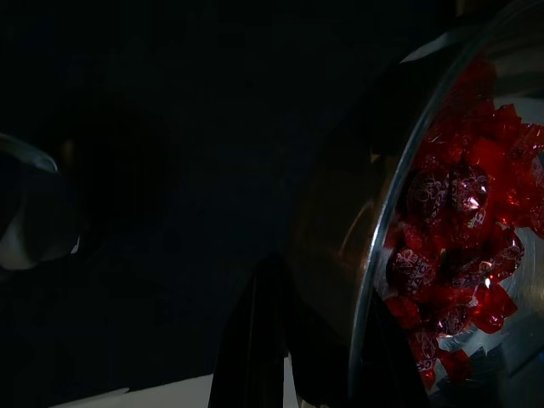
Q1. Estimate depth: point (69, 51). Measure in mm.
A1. about 327 mm

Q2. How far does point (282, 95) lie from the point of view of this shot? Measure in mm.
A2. about 366 mm

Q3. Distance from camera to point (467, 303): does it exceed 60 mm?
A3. yes

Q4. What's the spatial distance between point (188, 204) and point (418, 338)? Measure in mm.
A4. about 260 mm

